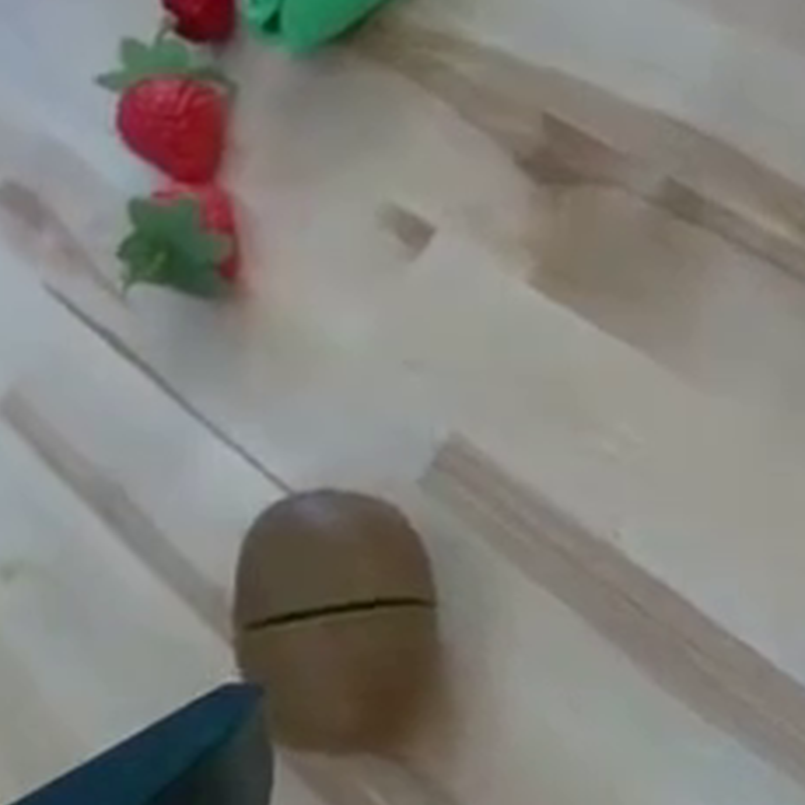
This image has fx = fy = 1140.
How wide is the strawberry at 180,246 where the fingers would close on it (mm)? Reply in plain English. The breadth of the strawberry at 180,246 is about 31 mm.
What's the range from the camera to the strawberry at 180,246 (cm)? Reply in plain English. From where the picture was taken, the strawberry at 180,246 is about 33.1 cm away.
